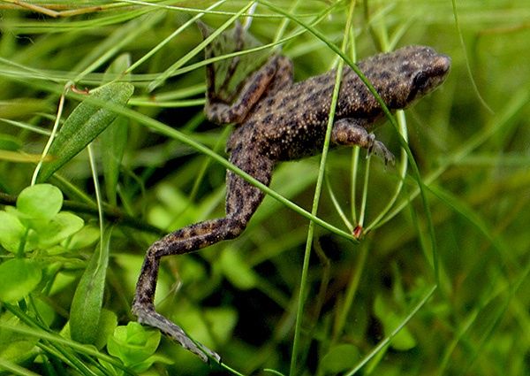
(1) Along the viewing direction, how far away is the frog at (286, 136)? (Unit: cm)
Solution: approximately 15.0 centimetres
(2) Along the viewing direction, how far away is the green leaf at (114, 137)? (Unit: cm)
Solution: approximately 14.8 centimetres
(3) From end to end, how long is the green leaf at (114, 137)? (Unit: cm)
Solution: approximately 2.2 centimetres
(4) What's the as-the-crow-flies distance from the frog at (286, 136) to the green leaf at (114, 137)? (Unit: cm)
Solution: approximately 2.6 centimetres
(5) How long is the frog at (286, 136) physically? (Unit: cm)
Solution: approximately 5.8 centimetres
